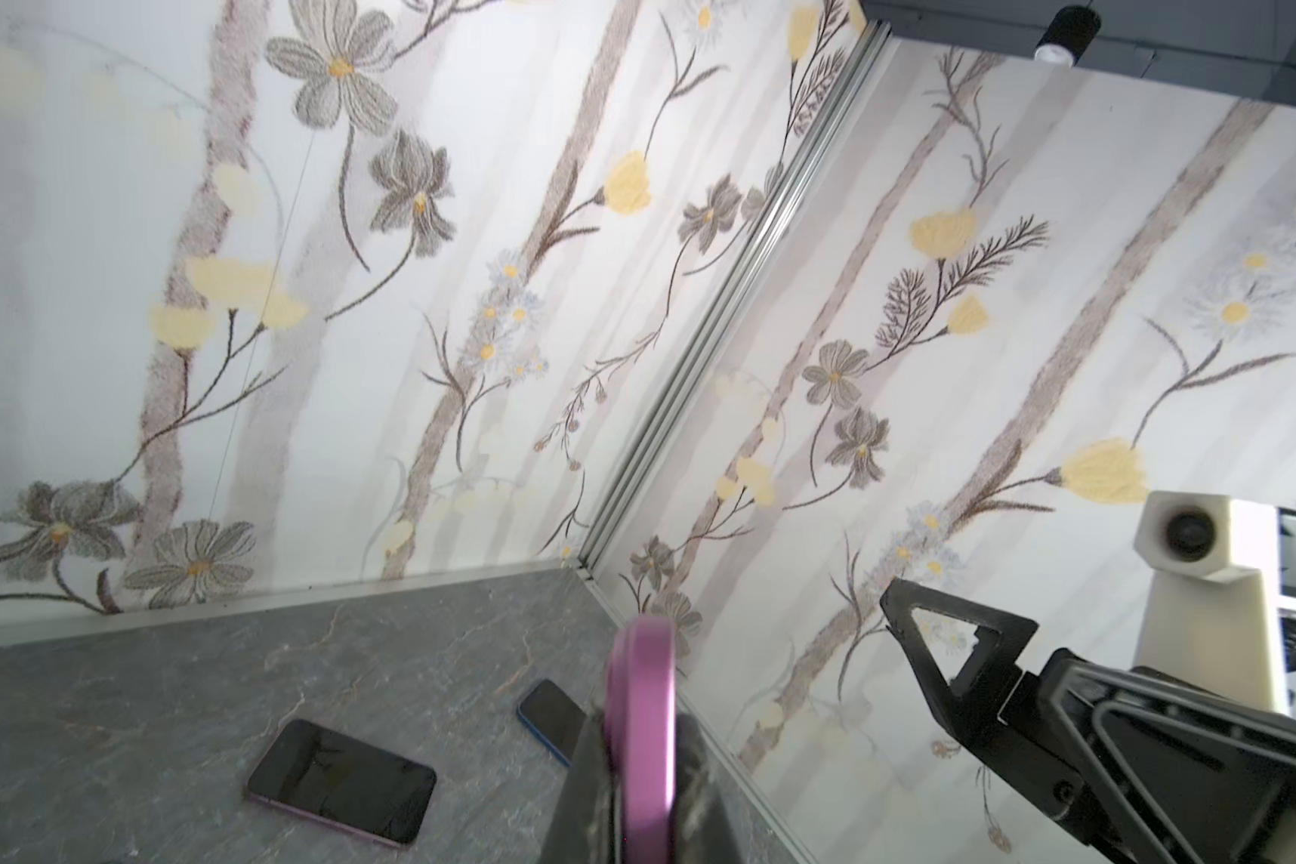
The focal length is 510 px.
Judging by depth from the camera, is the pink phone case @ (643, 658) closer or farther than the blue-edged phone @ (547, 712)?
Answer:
closer
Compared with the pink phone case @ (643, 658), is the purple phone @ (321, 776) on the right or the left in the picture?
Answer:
left
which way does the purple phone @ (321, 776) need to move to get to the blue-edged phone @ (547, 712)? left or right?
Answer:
right
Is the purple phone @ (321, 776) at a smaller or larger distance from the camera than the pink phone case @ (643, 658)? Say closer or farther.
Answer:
farther
